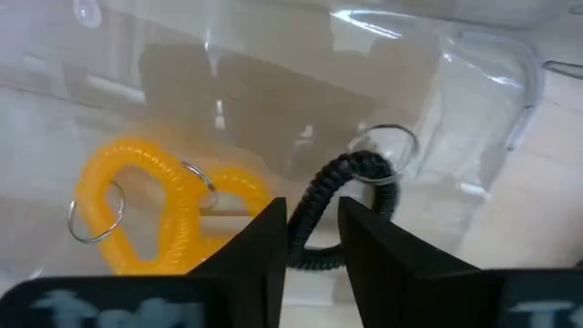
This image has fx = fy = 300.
* **pre-approach end effector alignment for the black spring keychain near 363,165 (cm):** 2 right / 1 up
* **pre-approach end effector alignment for the orange spring keychain near 185,247 (cm):** 5 left / 2 down
